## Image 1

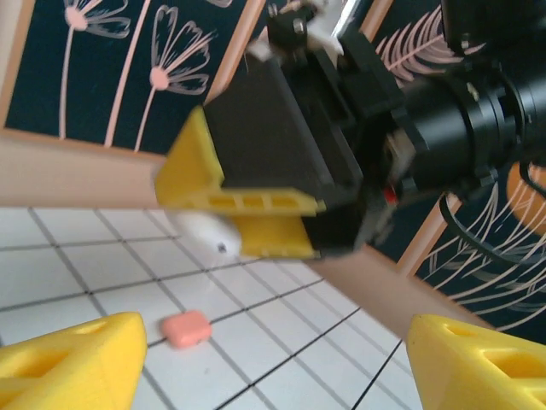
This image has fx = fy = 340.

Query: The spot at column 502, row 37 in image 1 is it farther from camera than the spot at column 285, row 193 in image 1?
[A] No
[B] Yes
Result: B
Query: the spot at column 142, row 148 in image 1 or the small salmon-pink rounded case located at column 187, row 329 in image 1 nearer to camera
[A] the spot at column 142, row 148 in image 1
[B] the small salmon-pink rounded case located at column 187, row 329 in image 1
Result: B
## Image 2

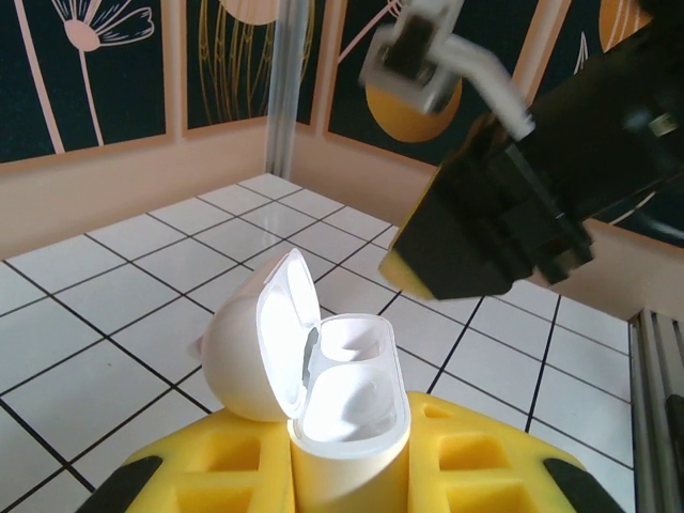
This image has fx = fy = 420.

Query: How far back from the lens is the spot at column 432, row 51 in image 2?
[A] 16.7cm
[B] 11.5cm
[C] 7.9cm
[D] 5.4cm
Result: A
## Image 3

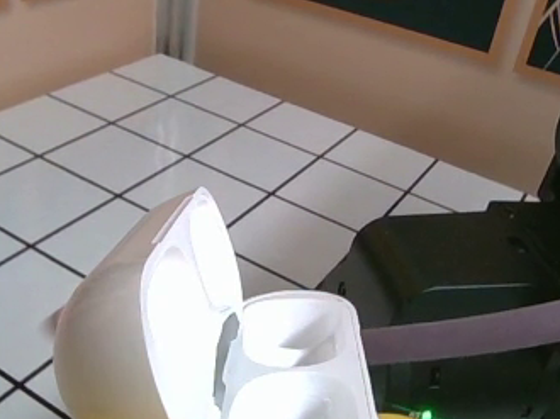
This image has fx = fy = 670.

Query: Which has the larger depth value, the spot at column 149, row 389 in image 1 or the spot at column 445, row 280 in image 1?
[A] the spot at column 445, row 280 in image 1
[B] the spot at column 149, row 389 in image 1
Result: A
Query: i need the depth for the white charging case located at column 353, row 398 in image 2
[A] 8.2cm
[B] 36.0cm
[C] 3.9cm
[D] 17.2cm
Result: A
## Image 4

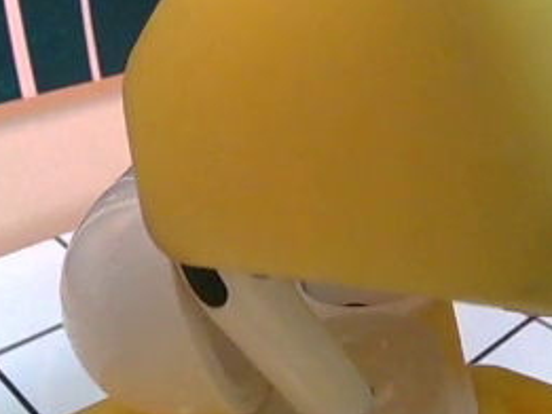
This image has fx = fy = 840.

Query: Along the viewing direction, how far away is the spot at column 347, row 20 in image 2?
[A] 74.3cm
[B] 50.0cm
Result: A
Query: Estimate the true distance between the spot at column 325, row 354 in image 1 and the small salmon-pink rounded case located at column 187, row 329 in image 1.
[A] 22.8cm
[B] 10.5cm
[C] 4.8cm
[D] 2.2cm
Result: A
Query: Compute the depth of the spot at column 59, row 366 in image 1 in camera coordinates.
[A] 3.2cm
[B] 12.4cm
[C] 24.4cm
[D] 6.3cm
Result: D
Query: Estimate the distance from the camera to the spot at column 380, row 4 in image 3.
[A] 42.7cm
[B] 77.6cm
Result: B
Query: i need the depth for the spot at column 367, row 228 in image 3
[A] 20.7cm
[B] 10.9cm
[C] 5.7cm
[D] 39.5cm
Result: A
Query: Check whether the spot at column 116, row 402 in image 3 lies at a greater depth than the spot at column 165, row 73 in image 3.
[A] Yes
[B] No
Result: B
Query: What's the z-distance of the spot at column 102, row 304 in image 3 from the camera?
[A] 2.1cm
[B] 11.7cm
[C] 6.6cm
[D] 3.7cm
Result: C
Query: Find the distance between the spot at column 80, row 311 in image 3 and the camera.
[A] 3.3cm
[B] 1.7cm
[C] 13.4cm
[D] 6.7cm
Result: D
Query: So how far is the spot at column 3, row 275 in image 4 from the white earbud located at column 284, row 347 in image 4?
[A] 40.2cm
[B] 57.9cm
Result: B
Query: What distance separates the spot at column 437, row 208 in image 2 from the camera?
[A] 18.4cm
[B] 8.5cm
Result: A
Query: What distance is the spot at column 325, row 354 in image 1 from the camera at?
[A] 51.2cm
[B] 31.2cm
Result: A
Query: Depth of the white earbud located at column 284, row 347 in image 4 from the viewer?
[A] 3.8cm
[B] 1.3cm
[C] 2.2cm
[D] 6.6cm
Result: D
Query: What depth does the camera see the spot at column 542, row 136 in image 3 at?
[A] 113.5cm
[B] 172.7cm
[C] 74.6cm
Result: C
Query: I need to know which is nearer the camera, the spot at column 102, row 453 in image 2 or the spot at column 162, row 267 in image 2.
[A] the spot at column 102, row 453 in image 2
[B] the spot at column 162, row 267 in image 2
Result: A
